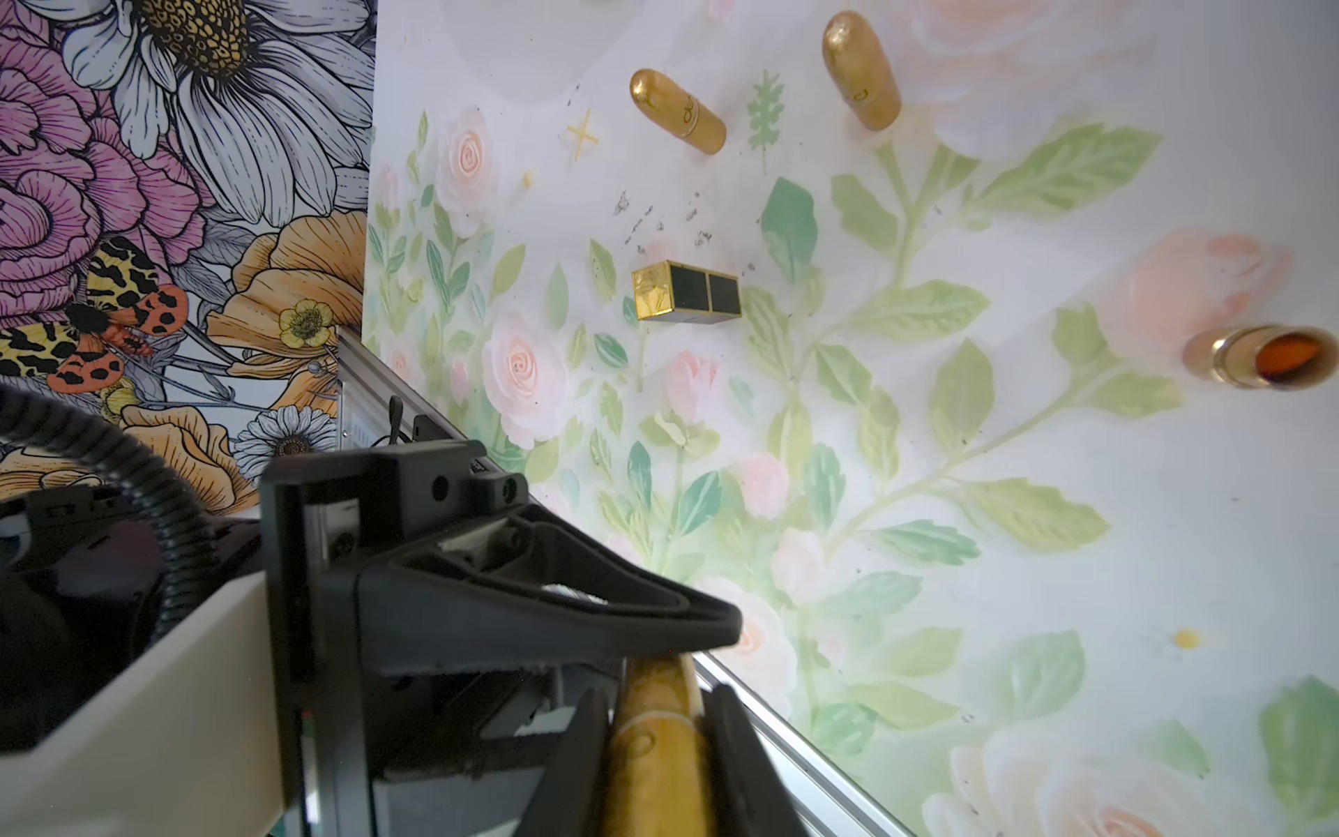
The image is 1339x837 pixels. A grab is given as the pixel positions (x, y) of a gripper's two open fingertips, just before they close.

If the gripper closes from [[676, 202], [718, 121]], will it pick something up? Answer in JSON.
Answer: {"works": false, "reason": "misses"}

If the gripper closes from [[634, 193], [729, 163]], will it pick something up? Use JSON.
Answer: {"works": false, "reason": "misses"}

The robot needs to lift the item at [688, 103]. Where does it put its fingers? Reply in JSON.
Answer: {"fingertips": [[659, 152], [697, 66]]}

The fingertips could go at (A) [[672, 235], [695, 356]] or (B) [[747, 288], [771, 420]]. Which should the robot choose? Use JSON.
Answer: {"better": "A", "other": "misses"}

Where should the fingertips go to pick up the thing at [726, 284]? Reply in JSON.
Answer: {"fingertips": [[683, 258], [684, 331]]}

